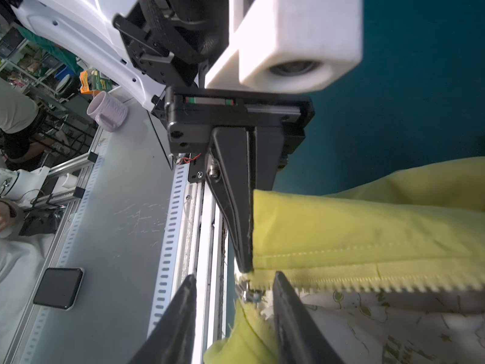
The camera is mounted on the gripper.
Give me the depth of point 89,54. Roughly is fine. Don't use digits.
Two hundred sixty-seven millimetres

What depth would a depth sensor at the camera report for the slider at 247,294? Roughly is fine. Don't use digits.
One hundred ten millimetres

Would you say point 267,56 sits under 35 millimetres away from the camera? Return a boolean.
False

